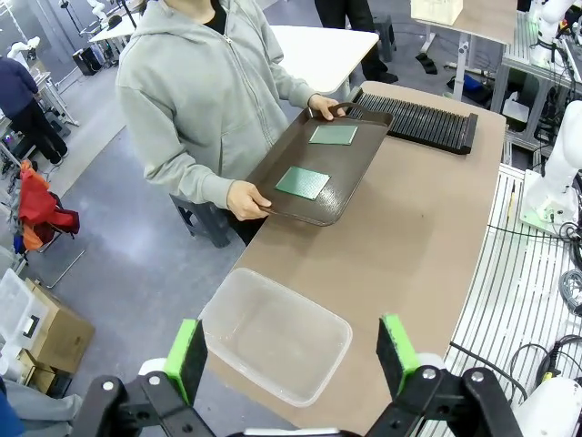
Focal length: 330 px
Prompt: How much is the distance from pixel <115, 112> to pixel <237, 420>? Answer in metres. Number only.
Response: 3.56

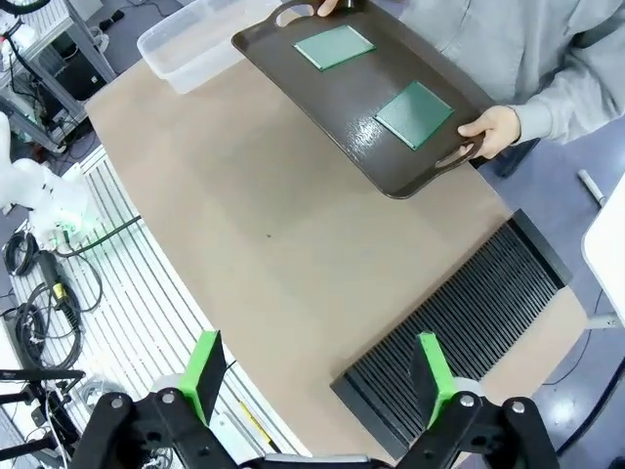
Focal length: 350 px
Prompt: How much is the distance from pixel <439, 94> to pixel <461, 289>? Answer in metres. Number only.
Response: 0.34

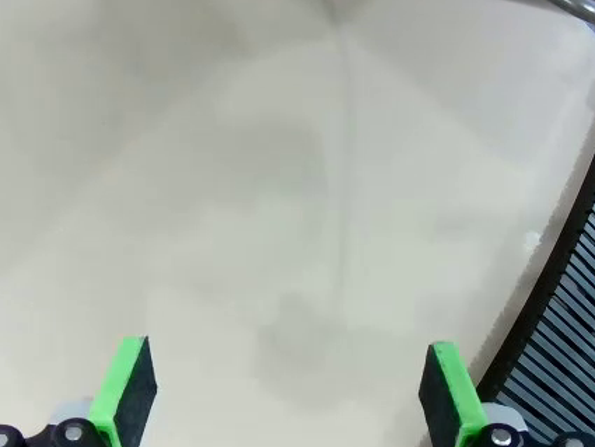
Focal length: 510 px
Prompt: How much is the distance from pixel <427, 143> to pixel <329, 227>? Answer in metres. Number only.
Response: 0.08

